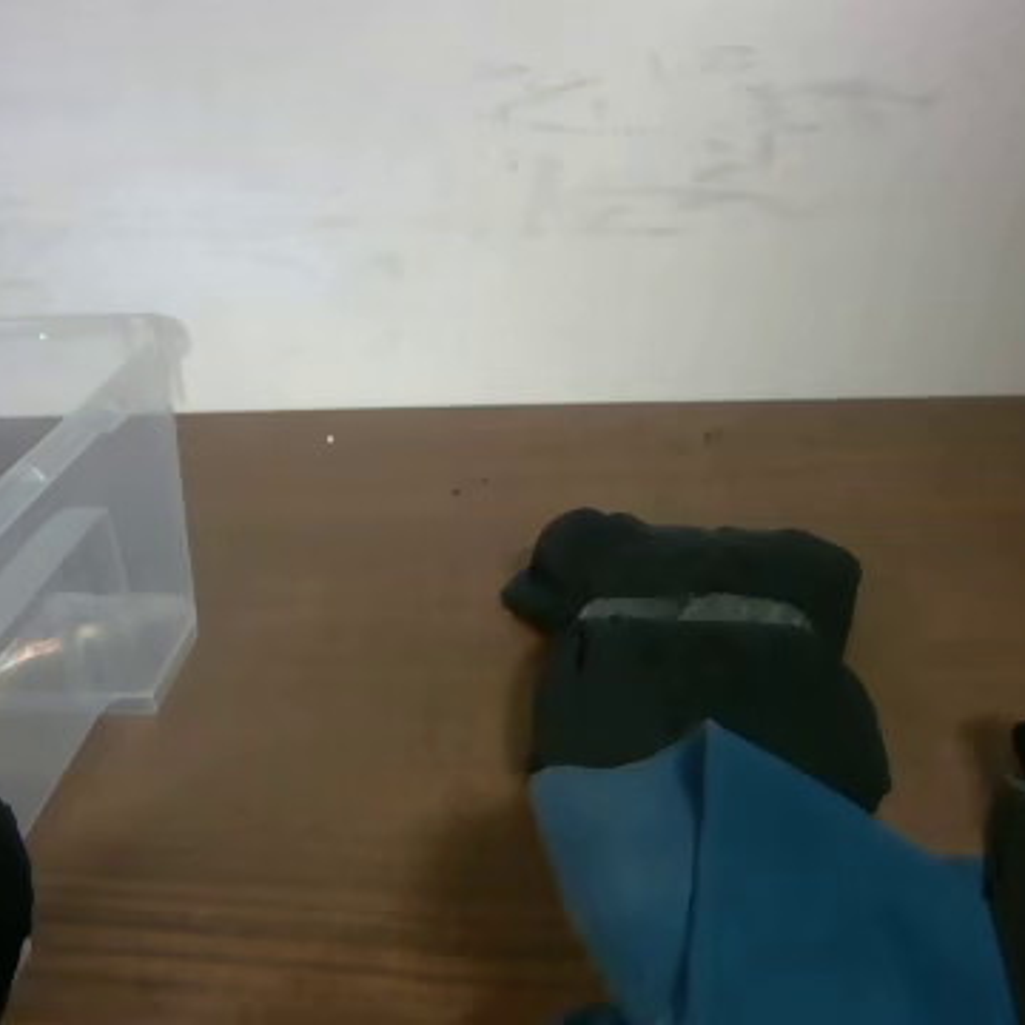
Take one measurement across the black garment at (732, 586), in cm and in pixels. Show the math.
Actual size ≈ 13.8 cm
Endpoints: (528, 566), (853, 598)
Size in the image = √((853 - 528)² + (598 - 566)²) = 327 px
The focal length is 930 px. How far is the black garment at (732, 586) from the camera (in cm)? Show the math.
Depth = focal length × actual size / size in the image = 930 × 13.8 / 327 = 39.2 cm
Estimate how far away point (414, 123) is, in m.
0.538
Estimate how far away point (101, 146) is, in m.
0.552
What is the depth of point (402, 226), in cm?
56.9
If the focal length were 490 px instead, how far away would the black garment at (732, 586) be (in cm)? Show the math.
Depth = focal length × actual size / size in the image = 490 × 13.8 / 327 = 20.7 cm
